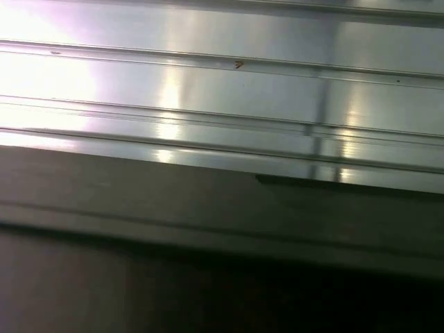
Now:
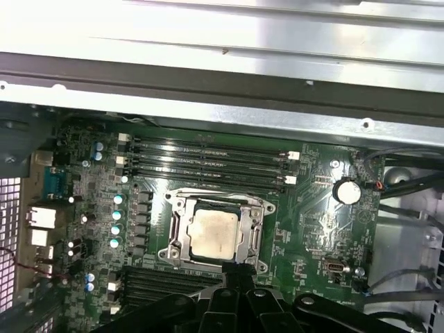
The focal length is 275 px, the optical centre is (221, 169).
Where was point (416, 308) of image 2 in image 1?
out of view
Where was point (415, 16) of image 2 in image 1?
out of view
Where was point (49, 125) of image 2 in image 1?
out of view
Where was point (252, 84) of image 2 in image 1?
moved
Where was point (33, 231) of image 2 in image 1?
out of view
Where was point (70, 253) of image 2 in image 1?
out of view
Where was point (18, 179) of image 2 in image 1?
out of view
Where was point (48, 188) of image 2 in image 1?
out of view
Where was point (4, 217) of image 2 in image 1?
out of view
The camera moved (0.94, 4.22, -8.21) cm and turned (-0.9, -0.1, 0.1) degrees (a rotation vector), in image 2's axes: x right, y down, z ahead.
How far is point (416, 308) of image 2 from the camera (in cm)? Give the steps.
Same point in image 1: out of view, so can't triangulate
Estimated depth: about 26.0 cm
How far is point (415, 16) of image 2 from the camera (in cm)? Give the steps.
Same point in image 1: out of view, so can't triangulate
Estimated depth: about 24.0 cm
